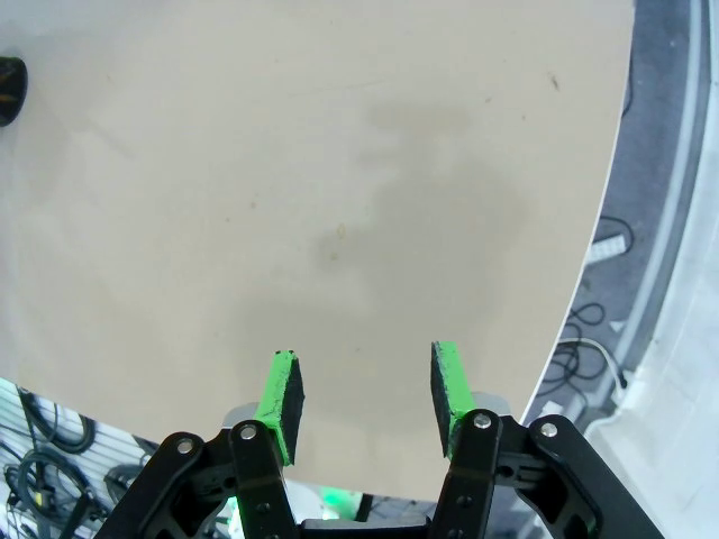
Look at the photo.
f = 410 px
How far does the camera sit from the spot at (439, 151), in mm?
Maybe 318 millimeters.

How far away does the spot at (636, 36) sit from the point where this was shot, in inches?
41.0 inches from the camera.

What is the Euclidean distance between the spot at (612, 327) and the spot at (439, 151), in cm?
They're about 140.3 centimeters apart.

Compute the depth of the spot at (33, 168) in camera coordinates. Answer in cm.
Roughly 31.9 centimeters.

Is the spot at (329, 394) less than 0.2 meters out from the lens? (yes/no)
no

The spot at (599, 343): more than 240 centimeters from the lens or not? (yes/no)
no

